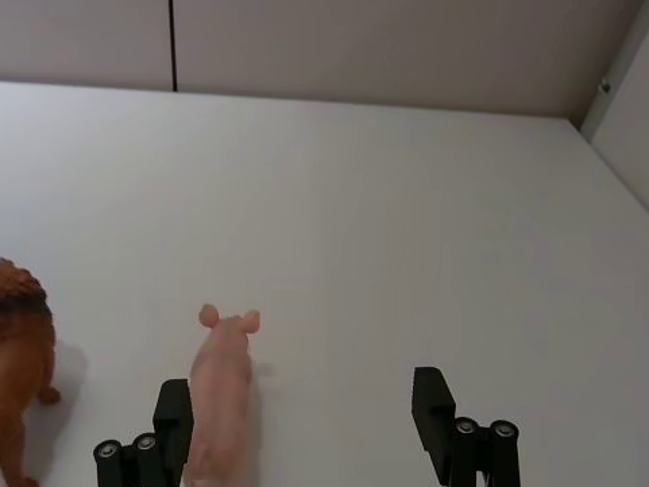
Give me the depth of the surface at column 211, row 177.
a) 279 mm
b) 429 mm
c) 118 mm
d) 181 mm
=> b
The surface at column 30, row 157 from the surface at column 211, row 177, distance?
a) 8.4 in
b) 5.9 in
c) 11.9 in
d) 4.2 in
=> b
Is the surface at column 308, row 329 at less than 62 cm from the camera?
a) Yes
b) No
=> a
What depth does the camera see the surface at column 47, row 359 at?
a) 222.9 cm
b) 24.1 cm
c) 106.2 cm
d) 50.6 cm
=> b
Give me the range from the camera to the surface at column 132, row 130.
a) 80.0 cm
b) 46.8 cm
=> b
